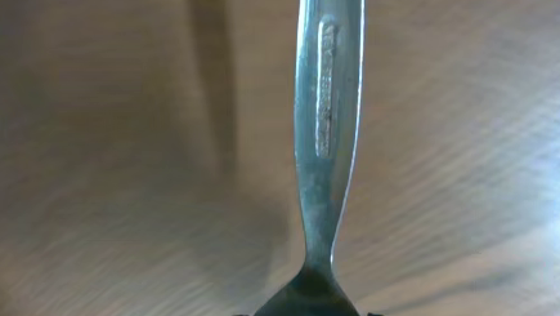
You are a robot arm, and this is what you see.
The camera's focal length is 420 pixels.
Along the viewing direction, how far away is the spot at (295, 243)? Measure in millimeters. ~126 mm
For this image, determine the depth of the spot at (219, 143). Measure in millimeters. ~121 mm
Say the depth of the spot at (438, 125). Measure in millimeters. ~109 mm
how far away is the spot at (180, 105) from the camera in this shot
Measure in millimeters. ~120 mm
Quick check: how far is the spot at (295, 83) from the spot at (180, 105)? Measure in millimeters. ~34 mm
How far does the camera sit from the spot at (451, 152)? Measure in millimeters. ~111 mm
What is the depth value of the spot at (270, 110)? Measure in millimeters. ~116 mm
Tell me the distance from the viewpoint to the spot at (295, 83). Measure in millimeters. ~110 mm
